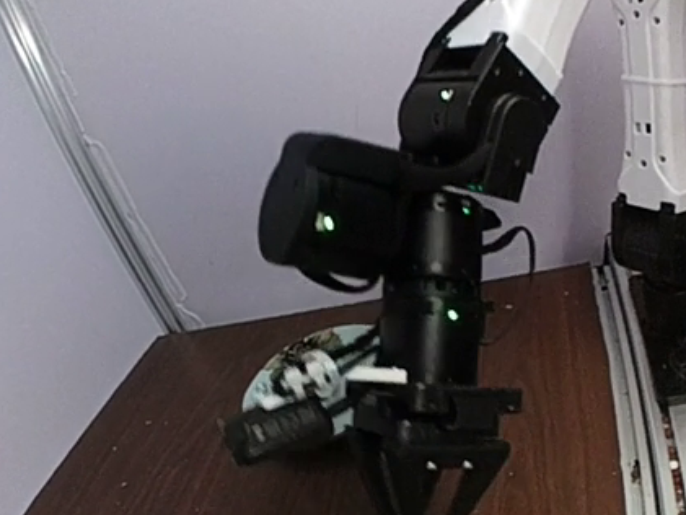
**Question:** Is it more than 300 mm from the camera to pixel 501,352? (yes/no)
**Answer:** Yes.

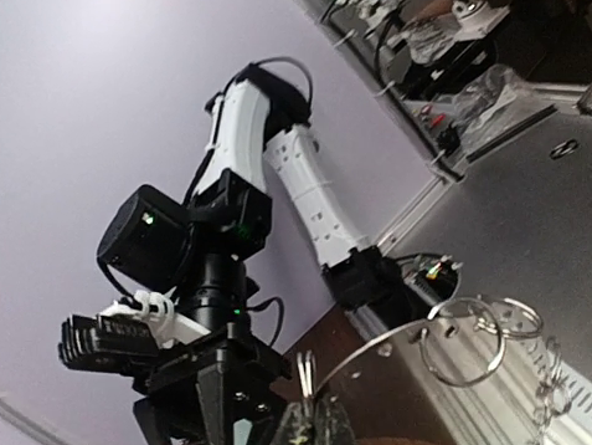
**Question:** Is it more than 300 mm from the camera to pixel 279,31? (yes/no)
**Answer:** Yes.

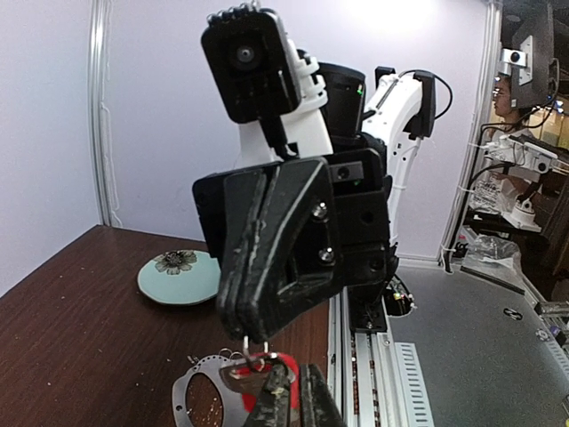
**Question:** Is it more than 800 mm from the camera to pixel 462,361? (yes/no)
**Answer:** No.

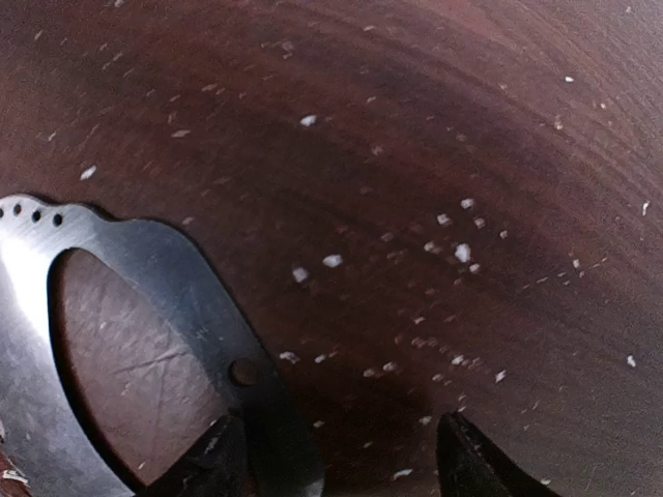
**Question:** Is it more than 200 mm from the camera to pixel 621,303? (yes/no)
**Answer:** No.

